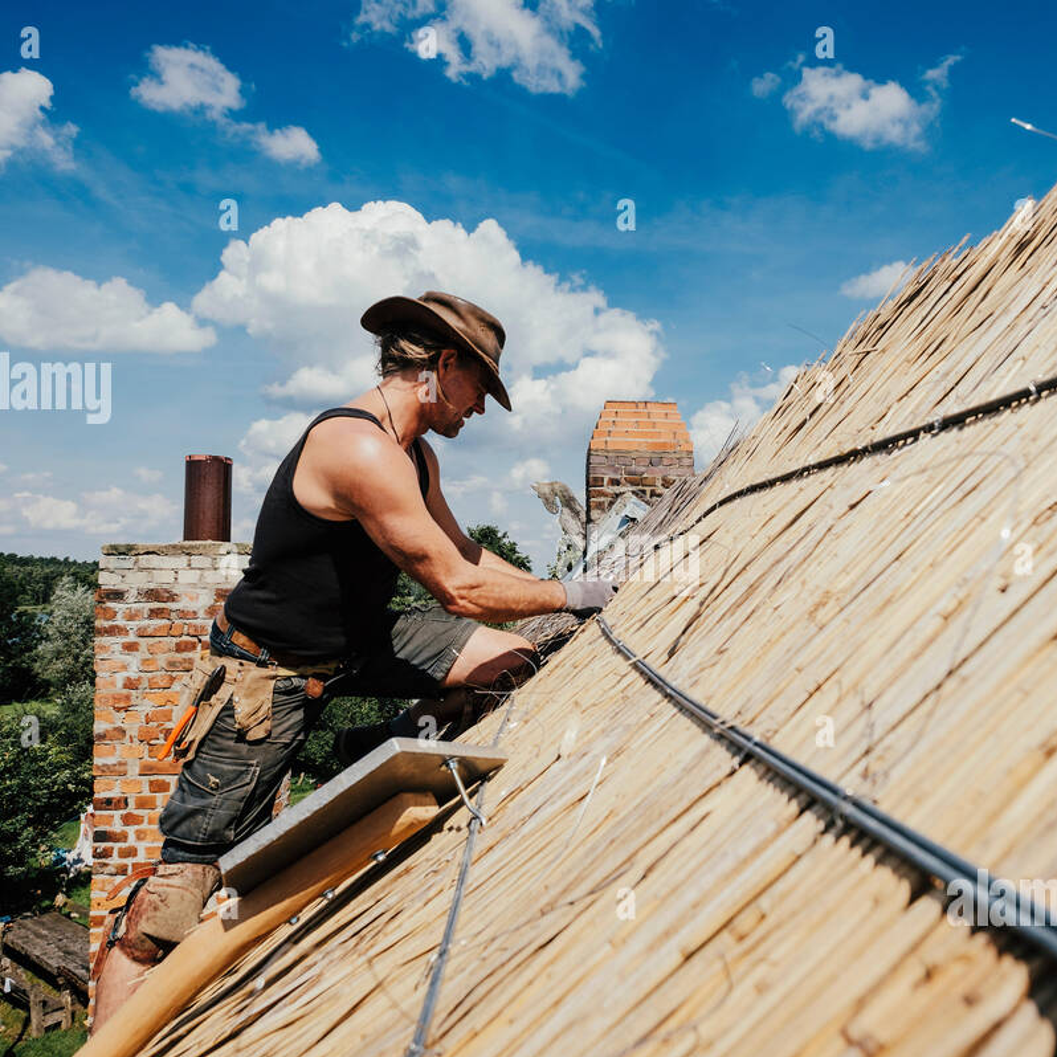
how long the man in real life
Approx. 1.66 metres.
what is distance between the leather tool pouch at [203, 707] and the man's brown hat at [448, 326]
Approx. 0.93 metres.
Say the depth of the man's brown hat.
Approx. 2.11 metres.
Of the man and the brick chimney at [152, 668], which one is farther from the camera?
The brick chimney.
